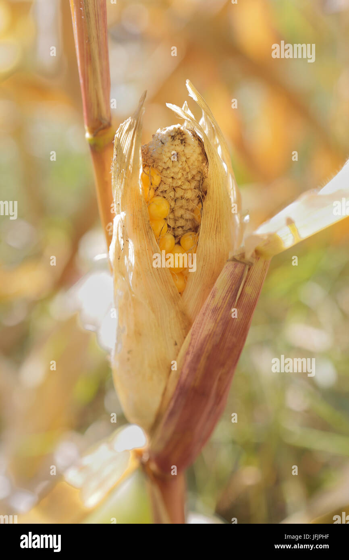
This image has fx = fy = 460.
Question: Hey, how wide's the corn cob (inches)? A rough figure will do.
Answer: Approximately 2 in

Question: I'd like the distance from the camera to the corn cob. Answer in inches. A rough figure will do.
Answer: Approximately 9 in

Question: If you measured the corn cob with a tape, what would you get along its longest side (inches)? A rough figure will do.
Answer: Approximately 7 in

